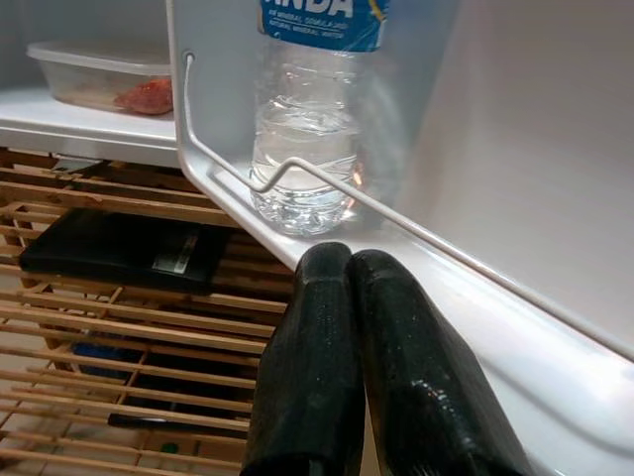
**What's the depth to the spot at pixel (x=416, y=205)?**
Around 21.5 centimetres

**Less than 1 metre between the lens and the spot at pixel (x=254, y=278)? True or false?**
True

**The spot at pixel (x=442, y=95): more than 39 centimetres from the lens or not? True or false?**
False

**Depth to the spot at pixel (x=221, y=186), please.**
Around 25.8 centimetres

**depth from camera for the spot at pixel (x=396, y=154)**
Around 21.2 centimetres

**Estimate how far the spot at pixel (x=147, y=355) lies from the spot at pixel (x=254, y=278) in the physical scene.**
Around 31.0 centimetres

